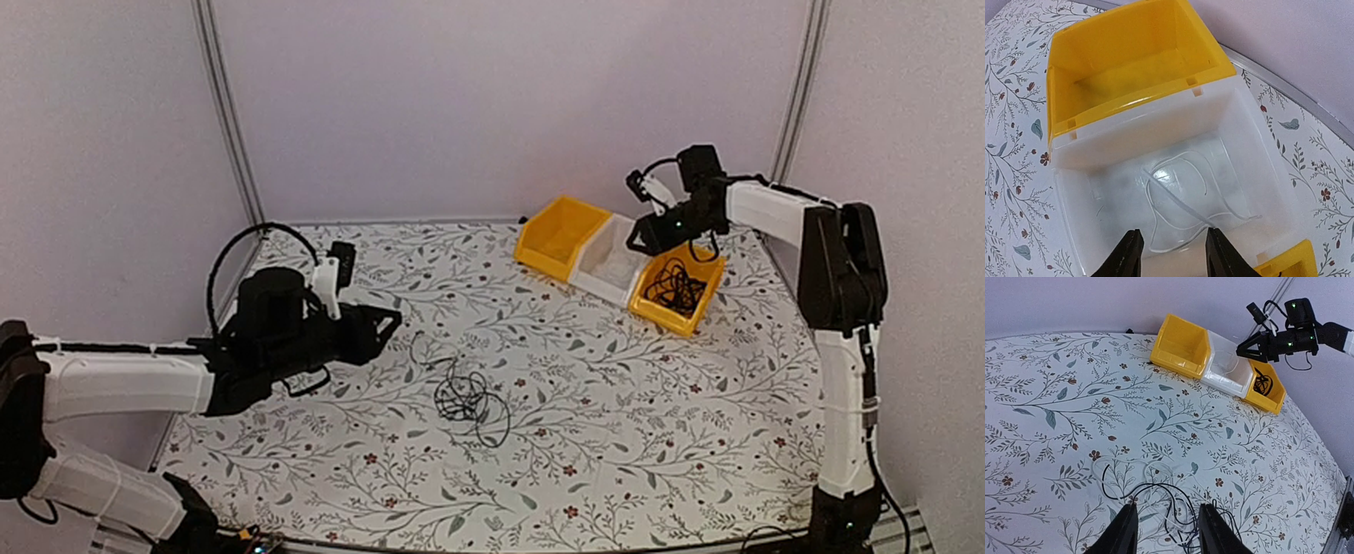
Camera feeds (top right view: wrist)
- horizontal and vertical gripper correction for the white bin at column 1257, row 158: 2.3 inches to the right; 0.9 inches up
- the white bin at column 1257, row 158 axial distance ahead of gripper: 1.7 inches
